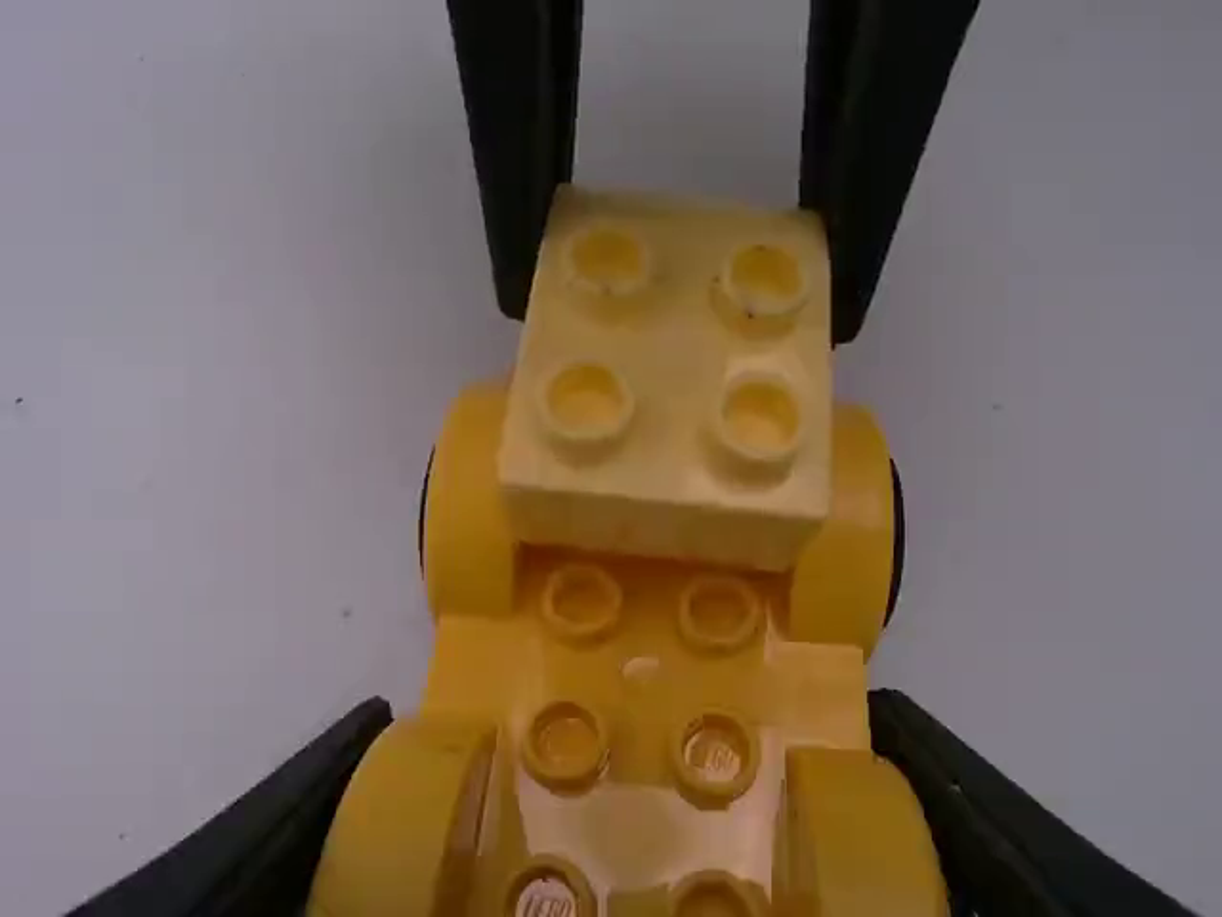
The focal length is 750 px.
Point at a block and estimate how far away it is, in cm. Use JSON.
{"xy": [669, 430], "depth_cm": 7.4}
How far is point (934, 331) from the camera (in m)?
0.147
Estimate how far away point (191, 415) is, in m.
0.132
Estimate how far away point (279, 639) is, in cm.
11.1
